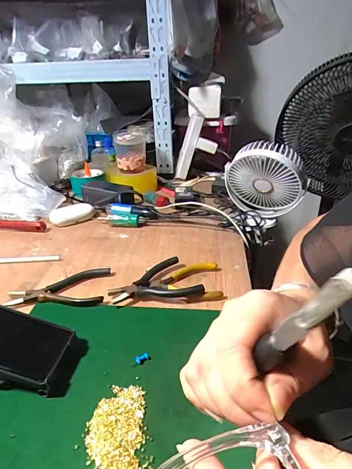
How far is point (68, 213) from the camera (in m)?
0.705
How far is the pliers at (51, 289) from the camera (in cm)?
48.5
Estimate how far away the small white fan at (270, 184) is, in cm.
65.0
